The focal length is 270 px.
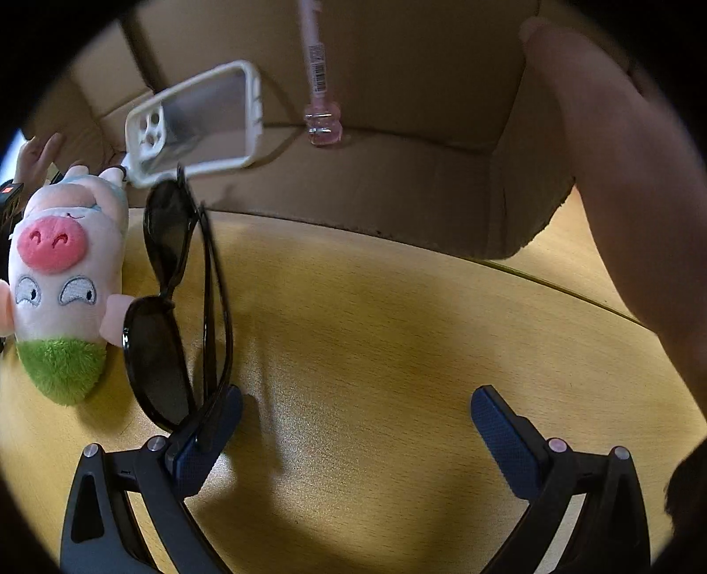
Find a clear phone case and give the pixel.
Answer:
(199, 119)

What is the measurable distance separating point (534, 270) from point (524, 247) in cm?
2.2

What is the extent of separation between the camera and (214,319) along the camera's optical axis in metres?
0.130

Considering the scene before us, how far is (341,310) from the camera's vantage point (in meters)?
0.134

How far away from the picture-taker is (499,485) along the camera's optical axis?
0.082m

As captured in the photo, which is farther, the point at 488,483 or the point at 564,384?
the point at 564,384

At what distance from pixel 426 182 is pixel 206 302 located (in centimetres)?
18.3

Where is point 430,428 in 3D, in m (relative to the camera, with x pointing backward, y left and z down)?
(-0.099, -0.030, 0.050)

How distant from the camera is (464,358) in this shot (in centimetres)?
11.8

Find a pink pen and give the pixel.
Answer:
[316, 66]

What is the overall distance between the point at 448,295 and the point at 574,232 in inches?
6.81

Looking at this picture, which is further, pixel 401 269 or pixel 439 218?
pixel 439 218

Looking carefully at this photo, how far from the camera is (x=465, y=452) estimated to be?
9.2 cm

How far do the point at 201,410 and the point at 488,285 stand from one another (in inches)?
6.09

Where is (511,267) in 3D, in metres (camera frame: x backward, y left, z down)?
(-0.154, -0.101, -0.025)

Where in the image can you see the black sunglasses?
(177, 305)

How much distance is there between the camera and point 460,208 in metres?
0.183

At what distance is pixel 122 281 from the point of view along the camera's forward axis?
148mm

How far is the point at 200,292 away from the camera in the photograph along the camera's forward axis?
0.141 meters

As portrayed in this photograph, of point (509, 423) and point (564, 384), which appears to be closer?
point (509, 423)
